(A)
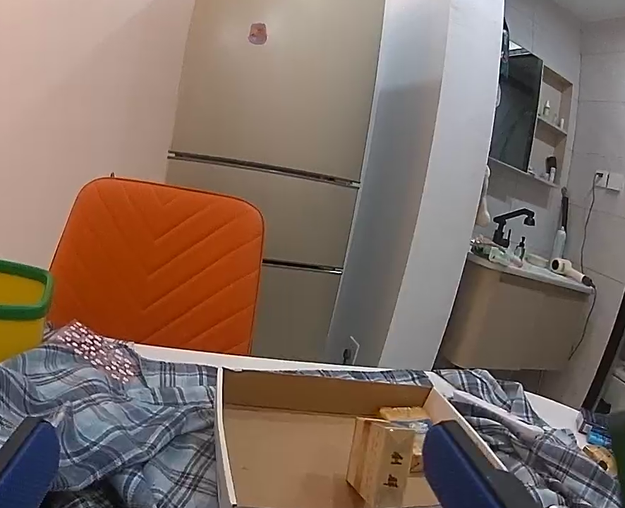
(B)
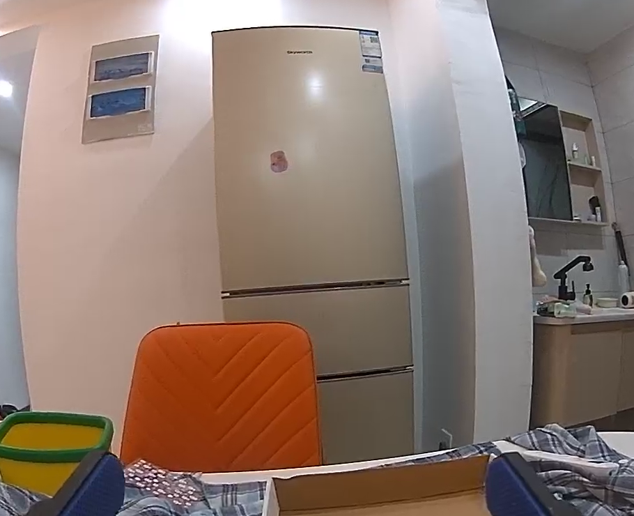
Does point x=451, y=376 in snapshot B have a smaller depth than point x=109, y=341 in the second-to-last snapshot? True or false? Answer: False
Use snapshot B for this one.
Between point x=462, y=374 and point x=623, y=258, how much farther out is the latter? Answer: About 49.2cm
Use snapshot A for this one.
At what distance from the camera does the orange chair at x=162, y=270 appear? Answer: About 67.1cm
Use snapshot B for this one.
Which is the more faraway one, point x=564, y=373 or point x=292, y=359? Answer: Point x=564, y=373
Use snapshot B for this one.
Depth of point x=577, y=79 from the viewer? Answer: About 198.0cm
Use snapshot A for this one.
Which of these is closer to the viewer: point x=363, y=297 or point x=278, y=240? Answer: Point x=278, y=240
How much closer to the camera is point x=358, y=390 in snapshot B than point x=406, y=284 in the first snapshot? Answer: 25.6cm
